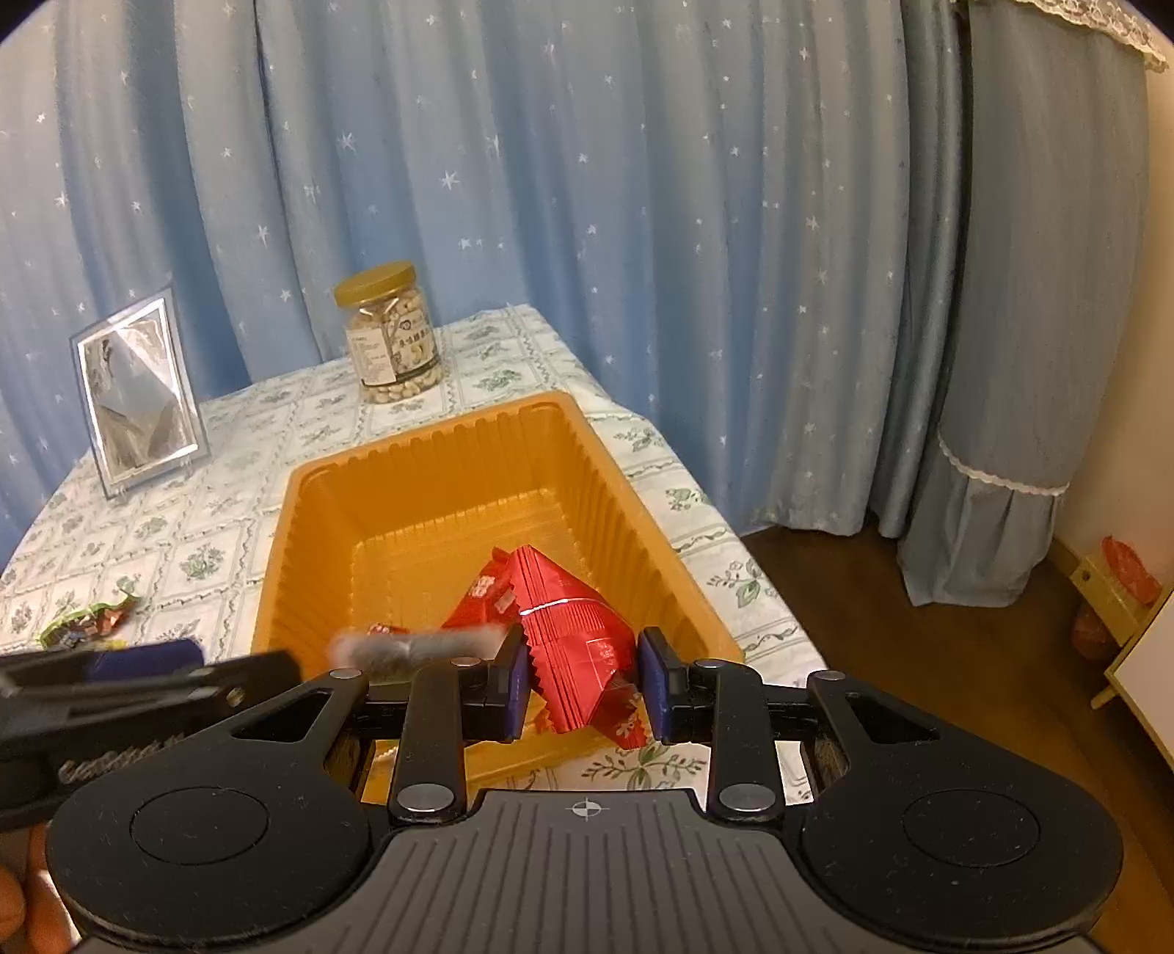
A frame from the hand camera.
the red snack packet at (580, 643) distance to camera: 12.3 cm
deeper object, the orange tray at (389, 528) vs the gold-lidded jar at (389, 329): The gold-lidded jar
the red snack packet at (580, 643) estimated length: 4.5 cm
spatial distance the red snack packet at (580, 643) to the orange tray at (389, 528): 30.6 cm
